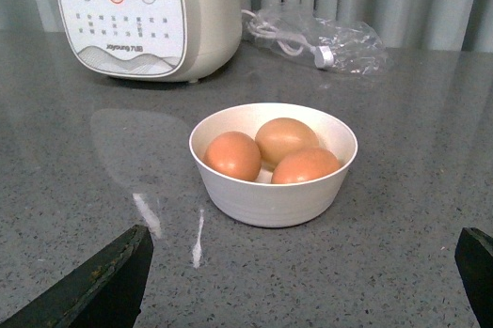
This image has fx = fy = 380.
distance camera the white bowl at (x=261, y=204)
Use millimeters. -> 230
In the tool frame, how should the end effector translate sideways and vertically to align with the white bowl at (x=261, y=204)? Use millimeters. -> left by 12, down by 73
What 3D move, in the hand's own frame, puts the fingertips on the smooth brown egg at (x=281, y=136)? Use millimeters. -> right by 3, down by 61, forward by 175
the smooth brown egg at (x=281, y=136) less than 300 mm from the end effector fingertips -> yes
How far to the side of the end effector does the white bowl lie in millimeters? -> left by 12
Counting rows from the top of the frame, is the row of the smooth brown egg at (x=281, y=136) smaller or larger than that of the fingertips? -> smaller
